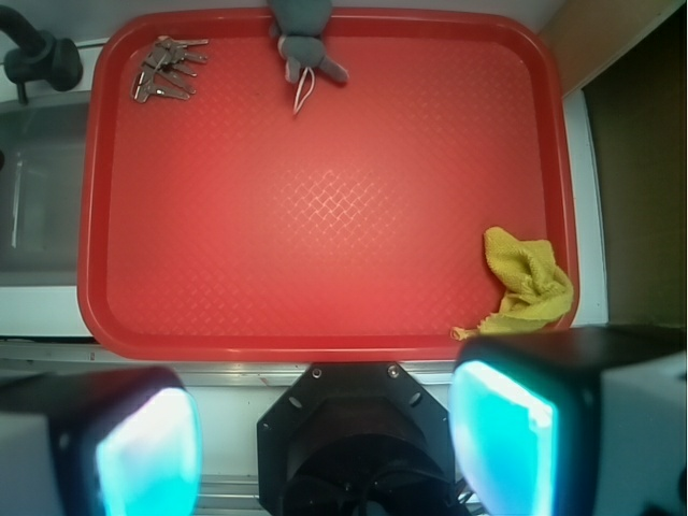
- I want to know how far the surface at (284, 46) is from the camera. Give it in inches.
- Approx. 11.0 in
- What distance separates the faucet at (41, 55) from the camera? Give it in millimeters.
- Approx. 268 mm
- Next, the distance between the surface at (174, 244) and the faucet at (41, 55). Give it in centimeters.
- Approx. 19.9 cm
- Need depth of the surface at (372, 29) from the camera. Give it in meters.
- Approx. 0.304 m
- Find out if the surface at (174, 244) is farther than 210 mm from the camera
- Yes
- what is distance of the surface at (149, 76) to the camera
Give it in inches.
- Approx. 11.8 in
